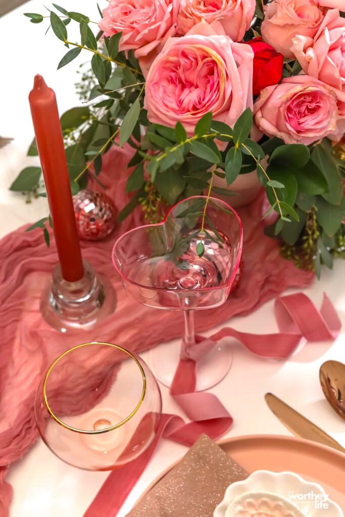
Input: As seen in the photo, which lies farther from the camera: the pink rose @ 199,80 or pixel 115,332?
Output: pixel 115,332
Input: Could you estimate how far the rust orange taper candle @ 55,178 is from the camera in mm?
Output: 595
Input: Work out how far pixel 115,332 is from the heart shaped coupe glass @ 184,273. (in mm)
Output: 115
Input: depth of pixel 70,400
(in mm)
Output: 619
